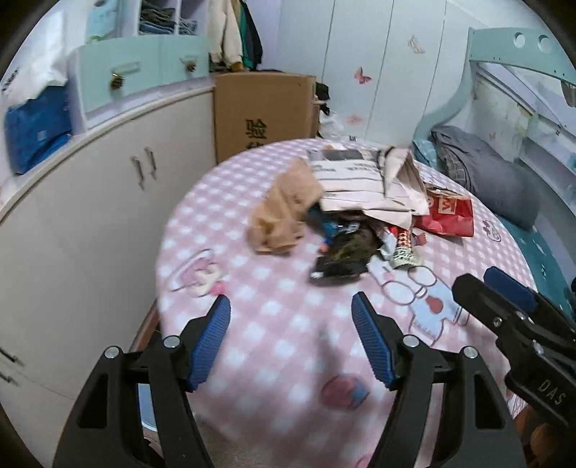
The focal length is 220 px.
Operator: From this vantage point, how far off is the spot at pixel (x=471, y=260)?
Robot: 21.6 centimeters.
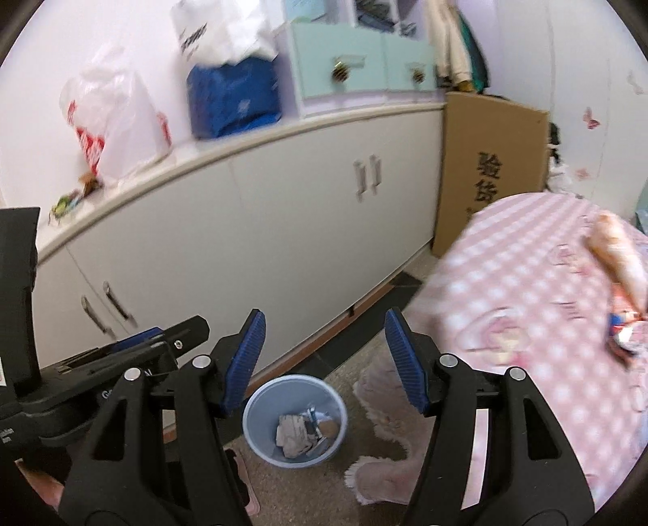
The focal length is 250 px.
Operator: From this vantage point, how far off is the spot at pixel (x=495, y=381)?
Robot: 6.4 centimeters.
